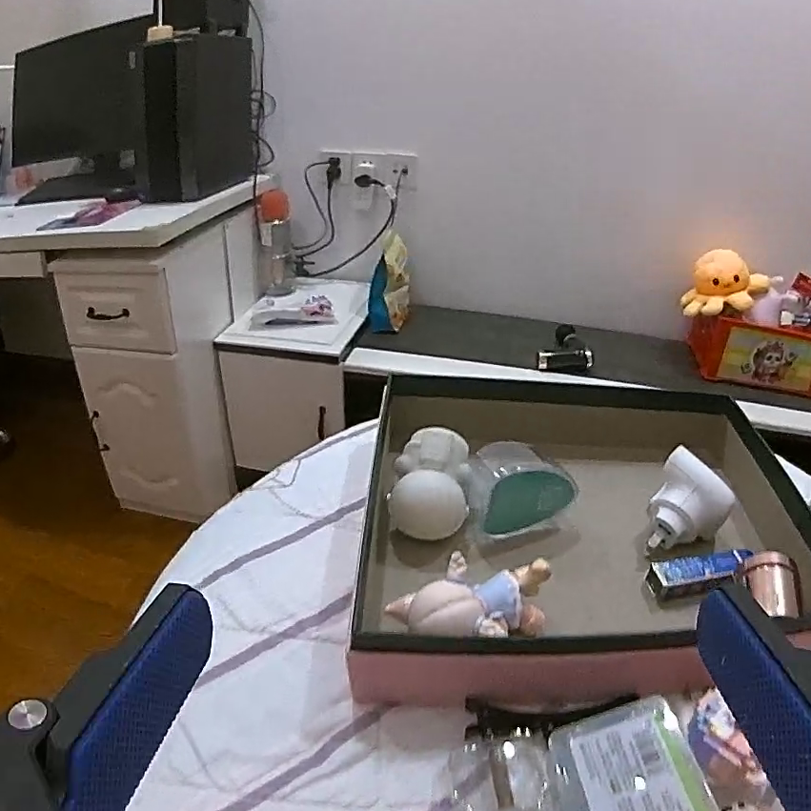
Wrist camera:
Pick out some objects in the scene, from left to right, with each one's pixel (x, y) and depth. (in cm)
black computer monitor: [72, 98]; 112.9 cm
white round figurine: [428, 505]; 34.7 cm
baby doll figurine: [498, 606]; 29.3 cm
clear plastic box: [514, 491]; 35.2 cm
blue small box: [669, 579]; 32.5 cm
orange octopus plush: [721, 279]; 117.8 cm
rose gold cylinder: [772, 577]; 29.1 cm

